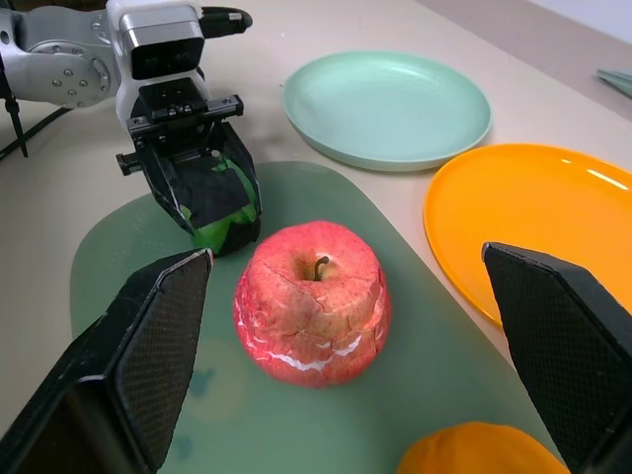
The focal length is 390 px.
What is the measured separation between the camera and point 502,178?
1.037 ft

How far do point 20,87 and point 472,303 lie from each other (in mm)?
332

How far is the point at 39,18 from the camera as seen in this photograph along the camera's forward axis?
0.261m

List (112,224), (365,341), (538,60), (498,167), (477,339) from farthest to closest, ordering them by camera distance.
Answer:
(538,60)
(498,167)
(112,224)
(477,339)
(365,341)

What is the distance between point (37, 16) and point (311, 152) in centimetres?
21.5

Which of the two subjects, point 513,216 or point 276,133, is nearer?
point 513,216

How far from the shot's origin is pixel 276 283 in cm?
16.8

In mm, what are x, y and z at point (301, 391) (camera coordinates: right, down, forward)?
(-5, 81, 202)

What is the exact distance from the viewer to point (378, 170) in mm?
325

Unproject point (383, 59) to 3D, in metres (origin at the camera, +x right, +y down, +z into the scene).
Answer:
(0.080, -0.196, 0.430)

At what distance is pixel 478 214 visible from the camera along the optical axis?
0.950 ft

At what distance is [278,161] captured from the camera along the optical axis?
1.073ft

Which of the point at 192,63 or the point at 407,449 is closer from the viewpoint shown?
the point at 407,449

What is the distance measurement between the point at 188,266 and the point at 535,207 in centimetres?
29.1

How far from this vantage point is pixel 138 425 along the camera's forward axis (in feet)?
0.203

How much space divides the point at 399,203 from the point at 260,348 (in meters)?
0.172

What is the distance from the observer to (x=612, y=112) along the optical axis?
1.298 ft

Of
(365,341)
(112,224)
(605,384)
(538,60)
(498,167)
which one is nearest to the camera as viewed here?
(605,384)

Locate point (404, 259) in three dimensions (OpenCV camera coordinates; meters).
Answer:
(0.063, 0.015, 0.261)

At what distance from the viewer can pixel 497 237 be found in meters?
0.276

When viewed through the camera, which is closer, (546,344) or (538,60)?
(546,344)

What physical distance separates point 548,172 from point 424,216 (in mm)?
133

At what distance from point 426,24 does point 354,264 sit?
497 mm
